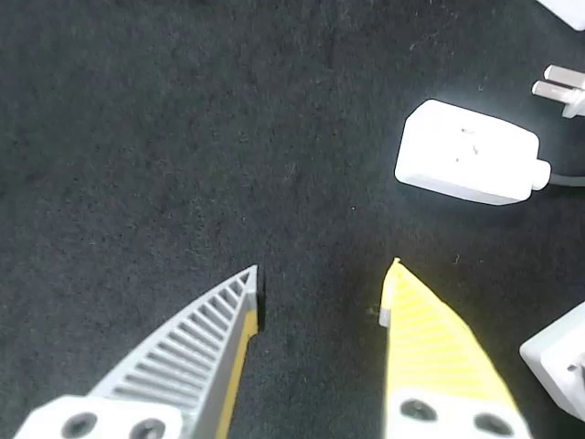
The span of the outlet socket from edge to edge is 33 mm.
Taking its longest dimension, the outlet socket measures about 58 mm.
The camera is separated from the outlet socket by 155 mm.
